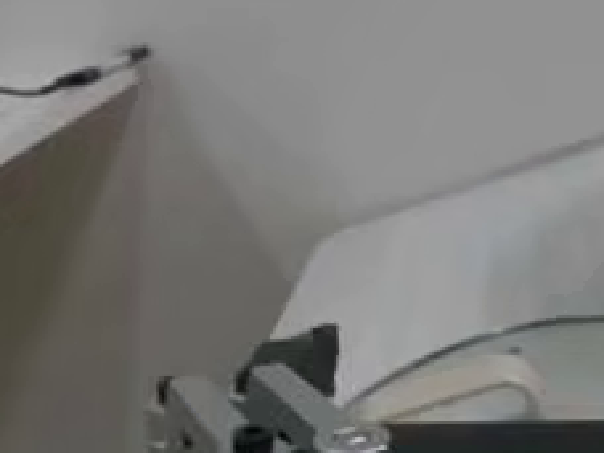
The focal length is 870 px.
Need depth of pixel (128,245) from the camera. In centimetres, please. I'd estimate 88.7 cm.
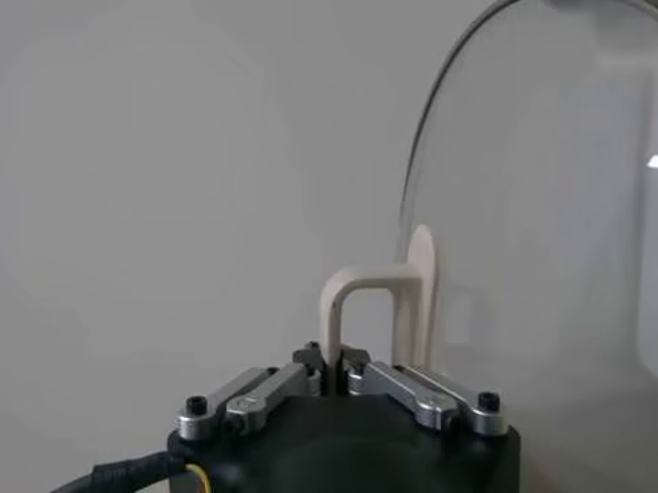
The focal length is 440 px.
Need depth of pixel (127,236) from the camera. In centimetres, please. I'd estimate 62.5 cm.
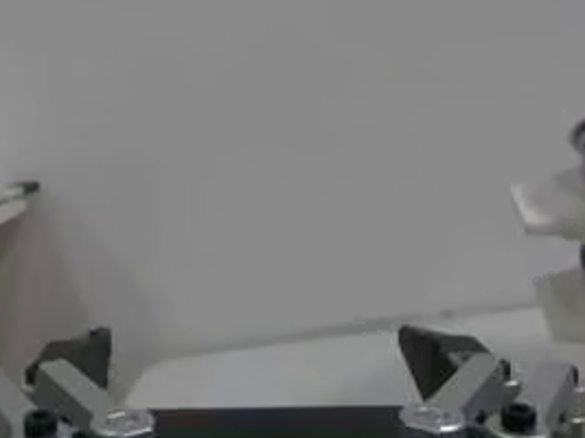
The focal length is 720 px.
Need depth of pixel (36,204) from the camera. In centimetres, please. I'd estimate 77.3 cm.
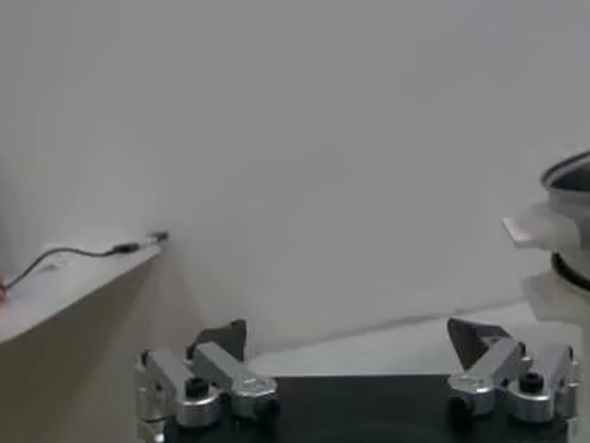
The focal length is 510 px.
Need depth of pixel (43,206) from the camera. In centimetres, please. I'd estimate 81.9 cm.
